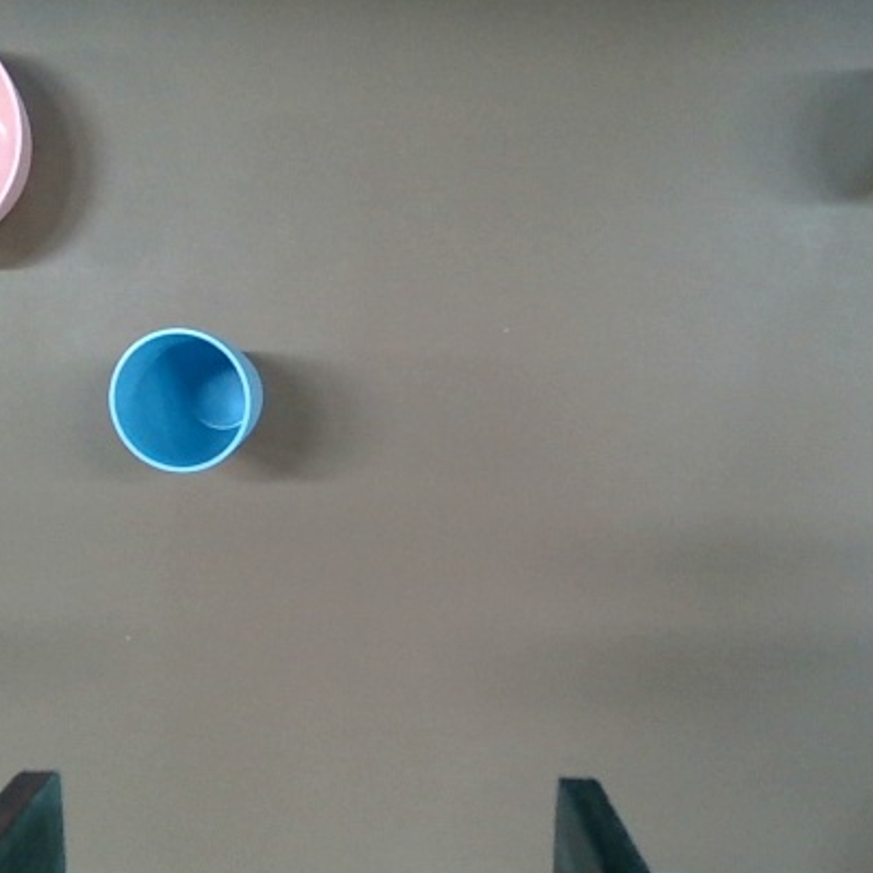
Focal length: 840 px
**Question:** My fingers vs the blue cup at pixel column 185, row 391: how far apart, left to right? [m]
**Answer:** left: 0.109 meters

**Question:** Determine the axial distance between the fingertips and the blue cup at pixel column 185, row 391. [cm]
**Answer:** 40.5 centimeters

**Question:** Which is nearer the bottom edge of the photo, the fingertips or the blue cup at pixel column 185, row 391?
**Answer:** the fingertips

